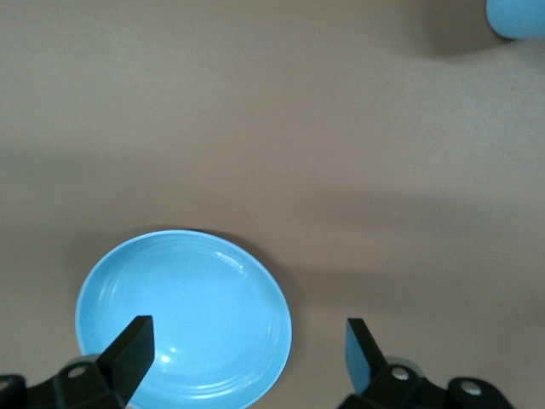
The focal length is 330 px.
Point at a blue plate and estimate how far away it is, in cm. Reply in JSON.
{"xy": [216, 306], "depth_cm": 31.9}
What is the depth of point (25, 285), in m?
0.318
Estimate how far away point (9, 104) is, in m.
0.280
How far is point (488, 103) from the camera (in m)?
0.280
